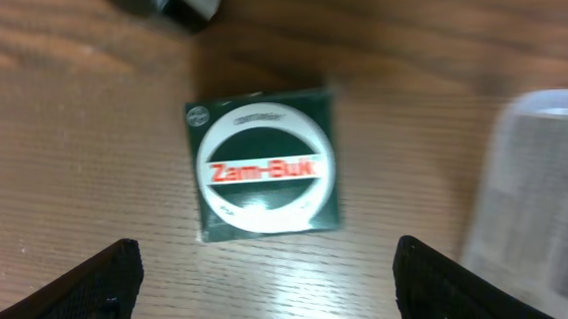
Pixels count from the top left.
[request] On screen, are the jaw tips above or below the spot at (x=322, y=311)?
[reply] In the photo, the jaw tips are above the spot at (x=322, y=311).
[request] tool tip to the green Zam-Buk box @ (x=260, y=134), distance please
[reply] It's 5.6 centimetres.
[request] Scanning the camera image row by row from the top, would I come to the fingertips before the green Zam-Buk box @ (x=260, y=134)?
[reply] No.
